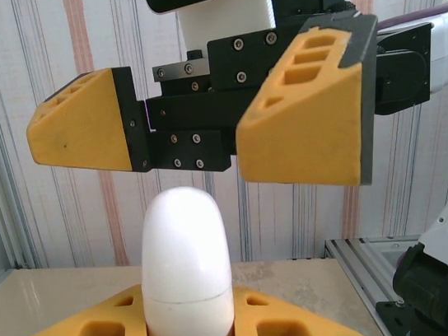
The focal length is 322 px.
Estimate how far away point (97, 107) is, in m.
0.162
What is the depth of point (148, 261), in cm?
6.9
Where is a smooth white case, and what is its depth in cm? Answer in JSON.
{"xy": [185, 277], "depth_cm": 6.5}
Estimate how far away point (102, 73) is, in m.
0.164
